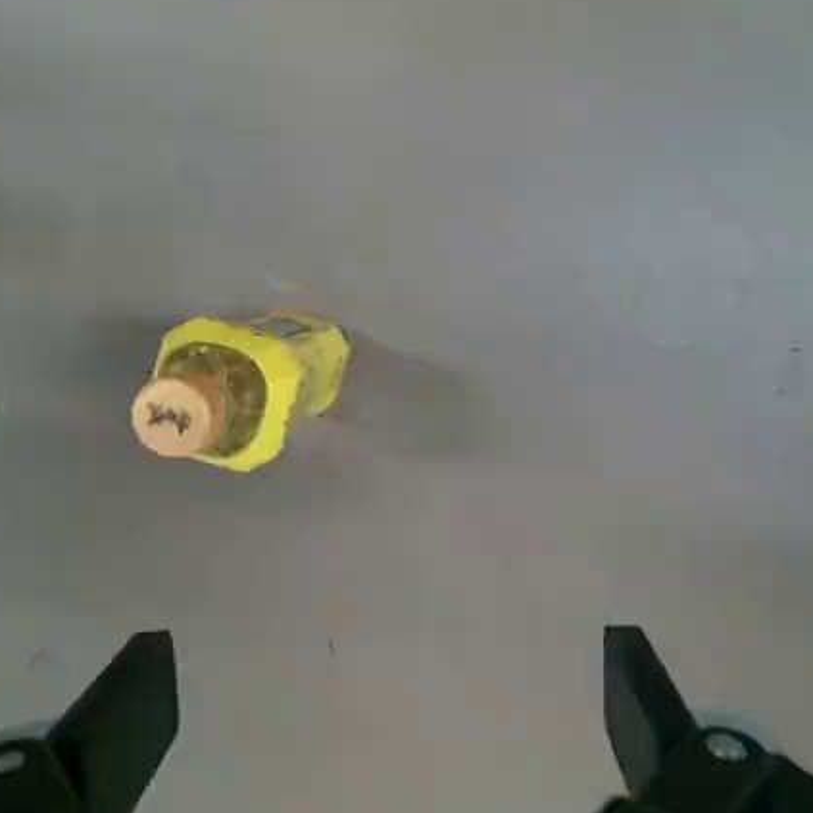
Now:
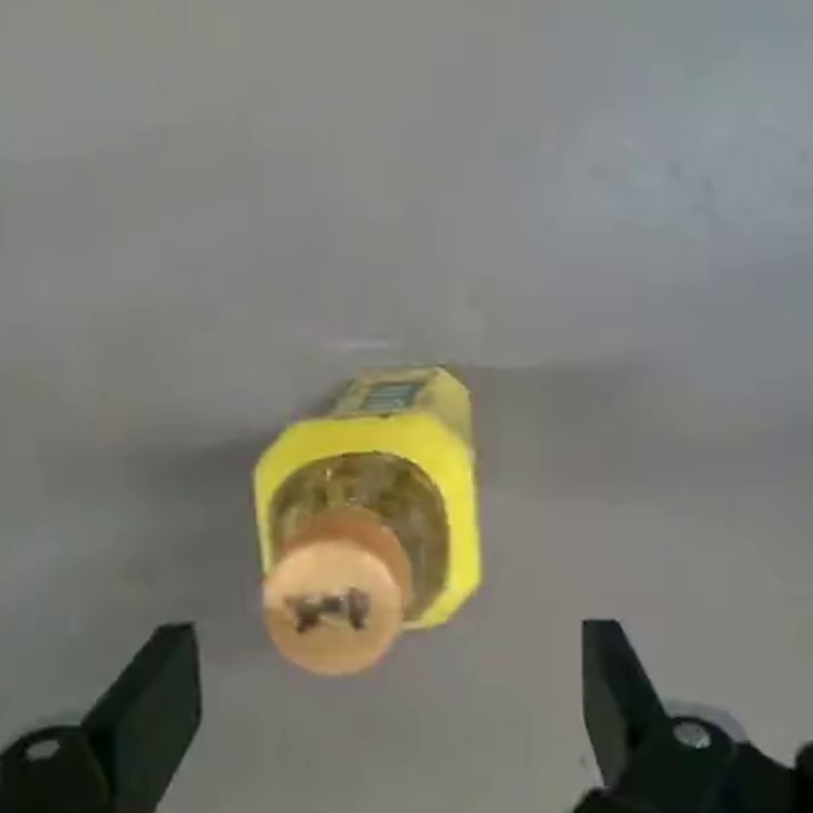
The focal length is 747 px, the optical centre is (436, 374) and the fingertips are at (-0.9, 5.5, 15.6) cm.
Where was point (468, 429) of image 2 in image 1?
[331, 374]
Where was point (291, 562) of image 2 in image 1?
[162, 385]
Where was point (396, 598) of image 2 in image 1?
[205, 431]
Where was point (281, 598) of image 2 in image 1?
[146, 402]
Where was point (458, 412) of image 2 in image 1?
[324, 357]
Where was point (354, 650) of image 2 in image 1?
[172, 445]
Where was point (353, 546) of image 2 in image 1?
[197, 392]
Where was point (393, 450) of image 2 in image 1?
[251, 355]
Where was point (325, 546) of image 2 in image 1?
[183, 385]
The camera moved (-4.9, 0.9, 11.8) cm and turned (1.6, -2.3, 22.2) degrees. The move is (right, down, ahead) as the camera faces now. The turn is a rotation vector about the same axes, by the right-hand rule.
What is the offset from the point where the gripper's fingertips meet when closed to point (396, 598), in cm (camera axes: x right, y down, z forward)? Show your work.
In image 1: (205, 431)
Lens distortion: small
With the camera's turn undone = (205, 431) rotated by (-1.6, 2.3, -22.2) degrees = (278, 528)
Disparity in x = 278 - 396 = -118 px
Pixels from centre = 278 - 436 = -158 px
Depth = (focal length × move right - pixels from centre × move ahead) / disparity = (747 × (-4.9) - (-158) × 11.8) / (-118) = (-3660.3 - (-1864.4)) / (-118) = -1795.9 / (-118) = 15.2 cm
Right of the camera = (x - centre x) × depth / focal length = (396 - 436) × 15.2 / 747 = -0.8 cm
Down from the camera = (y - centre y) × depth / focal length = (598 - 374) × 15.2 / 747 = 4.6 cm
Offset = (right, down, depth) - fingertips = (-0.8, 4.6, 15.2) - (-0.9, 5.5, 15.6) = (0.1, -0.9, -0.4) cm
If I closed now, would that point be between the fingertips? yes
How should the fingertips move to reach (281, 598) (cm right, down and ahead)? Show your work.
In image 1: (146, 402)
Lens distortion: small
With the camera's turn undone = (146, 402) rotated by (-1.6, 2.3, -22.2) degrees = (214, 523)
Disparity in y = 523 - 598 = -75 px
Pixels from centre = 523 - 374 = 149 px
Depth = (focal length × move down - pixels from centre × move ahead) / disparity = (747 × 0.9 - 149 × 11.8) / (-75) = (672.3 - 1758.2) / (-75) = -1085.9 / (-75) = 14.5 cm
Right of the camera = (x - centre x) × depth / focal length = (281 - 436) × 14.5 / 747 = -3.0 cm
Down from the camera = (y - centre y) × depth / focal length = (598 - 374) × 14.5 / 747 = 4.3 cm
Offset = (right, down, depth) - fingertips = (-3.0, 4.3, 14.5) - (-0.9, 5.5, 15.6) = (-2.1, -1.2, -1.1) cm
If I closed now, would that point be between the fingertips? maybe
